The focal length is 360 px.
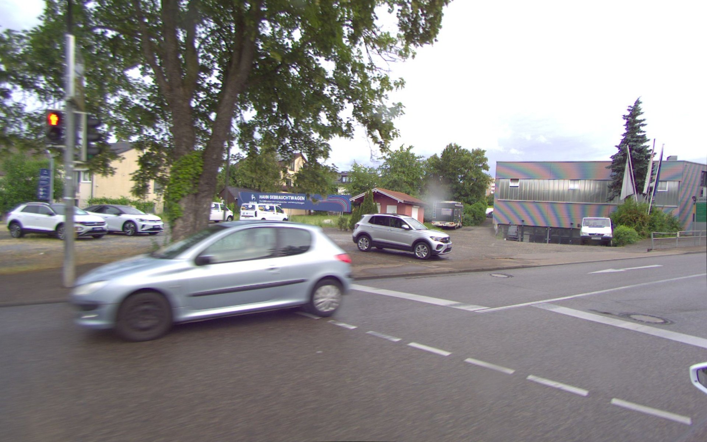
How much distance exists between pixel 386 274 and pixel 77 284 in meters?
6.63

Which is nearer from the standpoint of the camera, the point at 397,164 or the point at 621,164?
the point at 621,164

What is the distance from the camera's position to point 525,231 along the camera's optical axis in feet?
141

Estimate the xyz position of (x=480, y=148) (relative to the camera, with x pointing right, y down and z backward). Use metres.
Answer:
(21.28, -12.32, -62.04)

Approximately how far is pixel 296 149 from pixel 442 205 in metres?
26.7

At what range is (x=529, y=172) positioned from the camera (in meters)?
41.2

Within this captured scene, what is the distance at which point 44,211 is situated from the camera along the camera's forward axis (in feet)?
52.1

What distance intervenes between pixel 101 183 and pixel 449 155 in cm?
4956

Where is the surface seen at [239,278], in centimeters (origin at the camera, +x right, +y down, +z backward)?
(-156, 70, -485)

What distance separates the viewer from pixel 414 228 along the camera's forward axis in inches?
555

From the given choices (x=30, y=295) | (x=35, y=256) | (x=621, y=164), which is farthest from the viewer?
(x=621, y=164)

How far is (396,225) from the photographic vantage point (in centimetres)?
1444

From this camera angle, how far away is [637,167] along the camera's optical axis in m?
32.4

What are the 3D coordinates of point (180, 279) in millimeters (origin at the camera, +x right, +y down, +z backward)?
(-2148, 657, -4428)

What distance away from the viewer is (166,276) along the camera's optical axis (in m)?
4.59

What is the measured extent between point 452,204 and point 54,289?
35.0 meters

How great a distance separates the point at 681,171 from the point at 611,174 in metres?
8.57

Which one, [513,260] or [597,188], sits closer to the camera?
[513,260]

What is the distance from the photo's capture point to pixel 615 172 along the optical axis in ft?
109

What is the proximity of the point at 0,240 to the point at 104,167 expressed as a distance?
6517 millimetres

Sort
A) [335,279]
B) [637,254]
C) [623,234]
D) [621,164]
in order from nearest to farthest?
[335,279]
[637,254]
[623,234]
[621,164]

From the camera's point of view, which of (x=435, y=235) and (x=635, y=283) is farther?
(x=435, y=235)

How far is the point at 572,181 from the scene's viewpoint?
1555 inches
